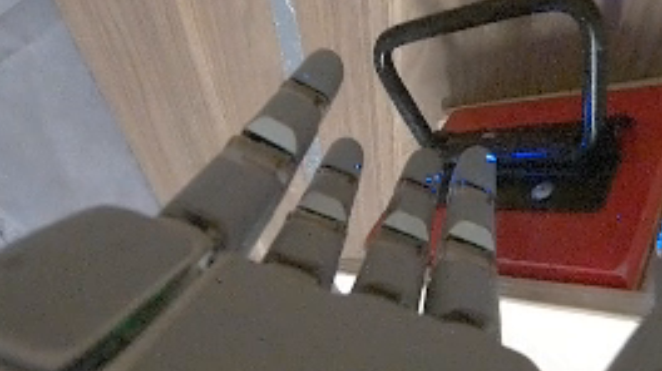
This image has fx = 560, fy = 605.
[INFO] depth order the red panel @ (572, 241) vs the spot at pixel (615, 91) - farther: The spot at pixel (615, 91)
